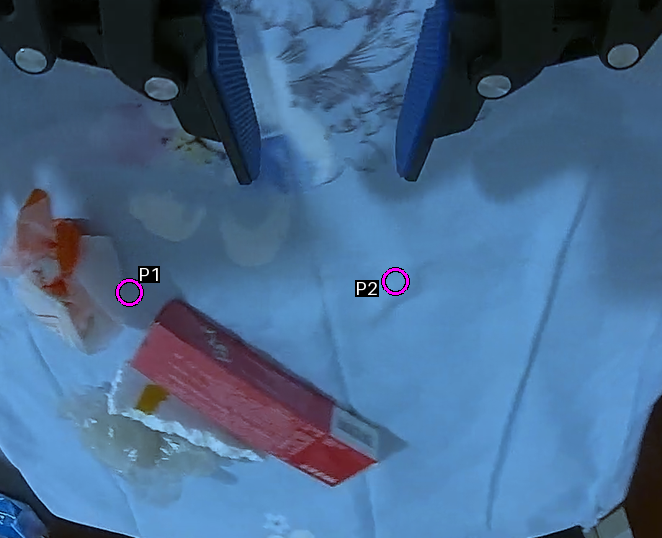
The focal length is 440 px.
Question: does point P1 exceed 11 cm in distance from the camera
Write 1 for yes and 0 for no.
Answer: 1

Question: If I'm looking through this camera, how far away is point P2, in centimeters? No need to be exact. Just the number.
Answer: 20

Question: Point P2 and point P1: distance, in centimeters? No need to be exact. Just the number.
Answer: 14

